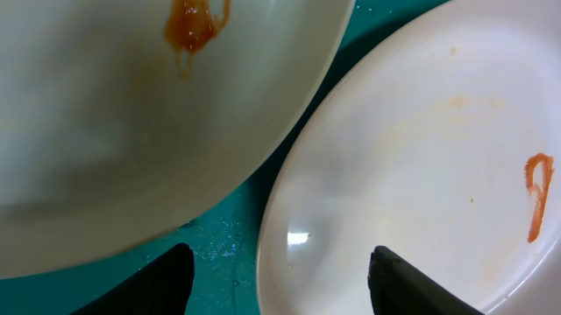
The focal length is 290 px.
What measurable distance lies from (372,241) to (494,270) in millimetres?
88

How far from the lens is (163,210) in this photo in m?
0.088

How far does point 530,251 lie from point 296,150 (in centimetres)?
15.9

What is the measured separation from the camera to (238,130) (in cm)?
8.9

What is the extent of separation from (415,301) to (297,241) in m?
0.059

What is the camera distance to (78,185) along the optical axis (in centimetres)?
8.9

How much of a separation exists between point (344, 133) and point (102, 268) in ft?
0.338

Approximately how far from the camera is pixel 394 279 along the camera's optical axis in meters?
0.076

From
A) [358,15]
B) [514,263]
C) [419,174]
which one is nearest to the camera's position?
[358,15]

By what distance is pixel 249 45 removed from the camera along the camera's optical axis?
85mm

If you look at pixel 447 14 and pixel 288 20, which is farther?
pixel 447 14

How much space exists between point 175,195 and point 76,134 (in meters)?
0.035

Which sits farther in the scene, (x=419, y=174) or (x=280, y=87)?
(x=419, y=174)

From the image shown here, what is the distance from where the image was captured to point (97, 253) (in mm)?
84

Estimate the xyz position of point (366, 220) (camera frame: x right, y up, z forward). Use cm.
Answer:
(3.7, -2.7, 12.5)

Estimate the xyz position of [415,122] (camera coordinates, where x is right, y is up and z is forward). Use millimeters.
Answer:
(55, 15, 116)

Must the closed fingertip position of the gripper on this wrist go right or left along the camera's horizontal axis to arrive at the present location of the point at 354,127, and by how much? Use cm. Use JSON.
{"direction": "right", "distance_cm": 2.9}

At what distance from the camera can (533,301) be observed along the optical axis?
6.71 inches

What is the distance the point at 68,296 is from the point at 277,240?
0.080 meters

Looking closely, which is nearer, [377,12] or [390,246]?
[377,12]

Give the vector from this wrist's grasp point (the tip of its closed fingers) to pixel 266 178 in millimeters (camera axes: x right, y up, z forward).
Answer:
(-5, 26, 14)

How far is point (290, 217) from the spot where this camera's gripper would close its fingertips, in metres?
0.021

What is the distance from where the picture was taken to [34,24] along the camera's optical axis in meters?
0.076

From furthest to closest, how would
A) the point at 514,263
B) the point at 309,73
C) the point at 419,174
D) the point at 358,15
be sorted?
the point at 514,263, the point at 419,174, the point at 358,15, the point at 309,73

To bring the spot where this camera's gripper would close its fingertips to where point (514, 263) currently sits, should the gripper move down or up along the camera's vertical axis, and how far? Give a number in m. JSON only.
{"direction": "down", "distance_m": 0.027}

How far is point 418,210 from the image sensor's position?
0.131m

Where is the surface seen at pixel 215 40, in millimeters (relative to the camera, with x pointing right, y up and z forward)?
(-20, 35, 84)
